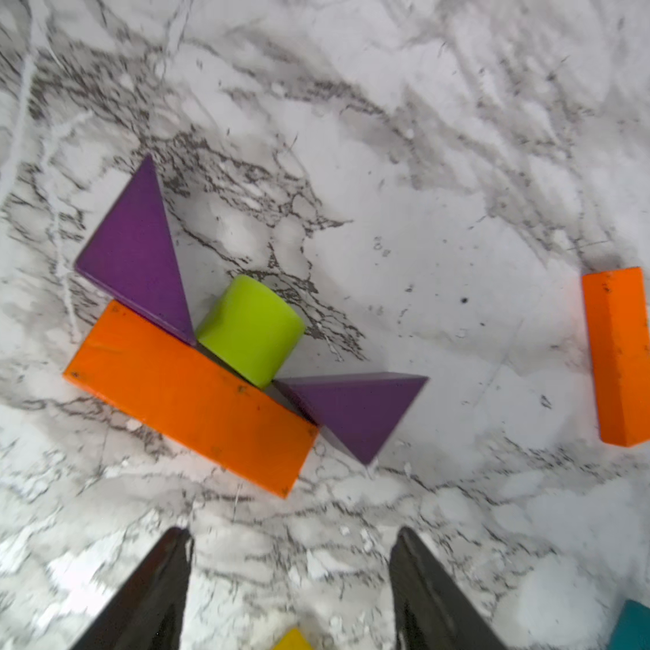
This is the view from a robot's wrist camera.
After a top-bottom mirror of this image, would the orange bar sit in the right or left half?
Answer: Left
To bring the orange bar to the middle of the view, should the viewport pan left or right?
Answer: Left
